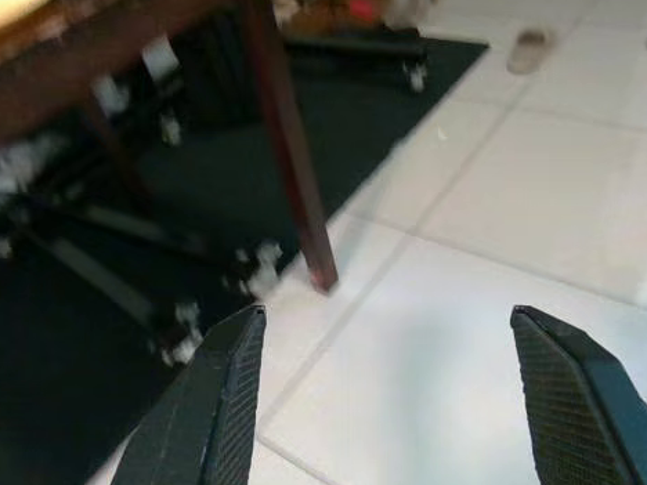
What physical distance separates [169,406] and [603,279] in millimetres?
1076

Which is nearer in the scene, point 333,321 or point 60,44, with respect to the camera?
point 60,44

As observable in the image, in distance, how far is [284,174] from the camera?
93.9 cm

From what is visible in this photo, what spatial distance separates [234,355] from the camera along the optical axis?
0.089m

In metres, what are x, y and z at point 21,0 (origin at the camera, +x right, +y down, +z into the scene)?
(-0.328, -0.262, 0.613)

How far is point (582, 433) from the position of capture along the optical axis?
0.079 m

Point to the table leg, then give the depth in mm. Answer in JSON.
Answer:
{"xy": [288, 120], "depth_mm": 870}

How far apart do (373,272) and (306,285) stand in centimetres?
14.2

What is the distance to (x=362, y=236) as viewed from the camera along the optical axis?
123.7cm

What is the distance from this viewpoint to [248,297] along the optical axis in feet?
3.692

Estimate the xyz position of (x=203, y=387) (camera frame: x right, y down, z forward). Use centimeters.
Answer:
(-1.8, 2.1, 8.3)

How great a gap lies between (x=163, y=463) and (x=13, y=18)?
58.0 cm

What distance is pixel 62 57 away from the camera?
0.537 m

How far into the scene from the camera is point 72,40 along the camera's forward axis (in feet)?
1.767

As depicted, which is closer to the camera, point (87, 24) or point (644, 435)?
point (644, 435)

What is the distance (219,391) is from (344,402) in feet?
2.927

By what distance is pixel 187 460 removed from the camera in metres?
0.071

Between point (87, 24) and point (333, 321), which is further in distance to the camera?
point (333, 321)
